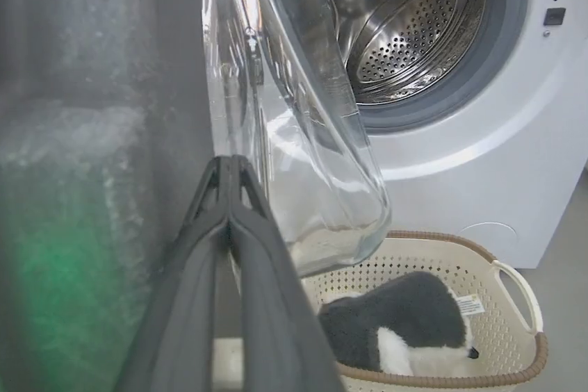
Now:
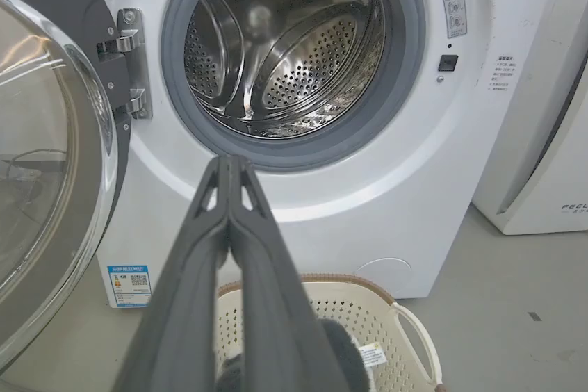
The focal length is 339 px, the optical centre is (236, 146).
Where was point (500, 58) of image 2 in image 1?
out of view
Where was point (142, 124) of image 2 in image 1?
[260, 90]
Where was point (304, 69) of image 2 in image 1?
[401, 41]
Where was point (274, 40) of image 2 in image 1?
[369, 13]
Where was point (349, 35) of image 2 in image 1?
[450, 3]
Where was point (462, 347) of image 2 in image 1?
[574, 320]
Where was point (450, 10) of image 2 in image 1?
out of view
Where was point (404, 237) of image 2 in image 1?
[509, 200]
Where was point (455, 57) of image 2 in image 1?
[562, 10]
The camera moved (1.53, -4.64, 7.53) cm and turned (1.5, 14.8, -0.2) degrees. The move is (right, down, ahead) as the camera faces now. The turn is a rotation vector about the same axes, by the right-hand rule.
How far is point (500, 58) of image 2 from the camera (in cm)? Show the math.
Same point in image 1: out of view, so can't triangulate
Depth ≈ 42.1 cm
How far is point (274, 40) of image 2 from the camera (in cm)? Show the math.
Same point in image 1: (369, 13)
Lens distortion: small
Corrected for the turn = (369, 13) rotated by (-1.5, -14.8, 0.2) degrees = (275, 31)
Parallax in y = 31 - 40 = -9 px, too small to triangulate
Depth ≈ 79.6 cm
